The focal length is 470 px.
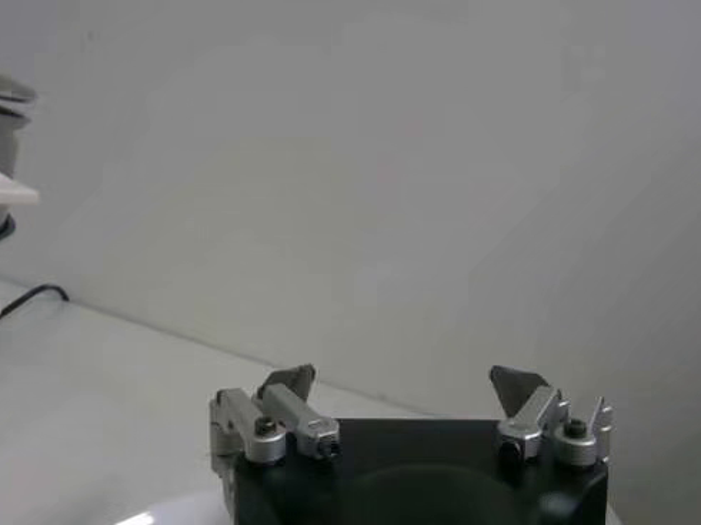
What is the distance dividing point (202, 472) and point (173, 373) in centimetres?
16.2

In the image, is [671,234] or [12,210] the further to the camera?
[12,210]

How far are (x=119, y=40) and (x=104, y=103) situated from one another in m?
0.073

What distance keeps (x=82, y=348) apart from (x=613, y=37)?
636mm

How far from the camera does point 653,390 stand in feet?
1.657

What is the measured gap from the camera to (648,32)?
454mm

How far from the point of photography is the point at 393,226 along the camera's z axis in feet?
1.737

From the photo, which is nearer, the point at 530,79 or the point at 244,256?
the point at 530,79

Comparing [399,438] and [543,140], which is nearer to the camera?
[399,438]

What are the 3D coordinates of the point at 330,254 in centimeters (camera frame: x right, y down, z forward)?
(-2.2, -0.9, 54.7)

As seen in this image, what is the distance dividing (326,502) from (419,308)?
424 mm

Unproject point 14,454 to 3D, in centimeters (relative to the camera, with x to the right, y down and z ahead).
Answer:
(-23.2, 13.3, 33.7)

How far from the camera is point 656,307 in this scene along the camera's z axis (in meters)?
0.491

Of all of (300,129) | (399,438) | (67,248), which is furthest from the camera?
(67,248)

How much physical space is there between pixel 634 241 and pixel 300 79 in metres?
0.409

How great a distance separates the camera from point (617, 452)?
52.4cm

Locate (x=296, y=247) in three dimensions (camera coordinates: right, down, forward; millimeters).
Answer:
(-62, -18, 553)

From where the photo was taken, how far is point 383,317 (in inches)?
21.51

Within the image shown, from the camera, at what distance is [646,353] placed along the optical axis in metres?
0.500

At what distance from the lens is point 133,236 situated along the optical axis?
58.4cm

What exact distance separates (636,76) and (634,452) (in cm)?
42.1

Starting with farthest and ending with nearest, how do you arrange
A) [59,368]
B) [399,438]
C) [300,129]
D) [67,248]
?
[67,248]
[300,129]
[59,368]
[399,438]

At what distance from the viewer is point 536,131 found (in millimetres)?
487
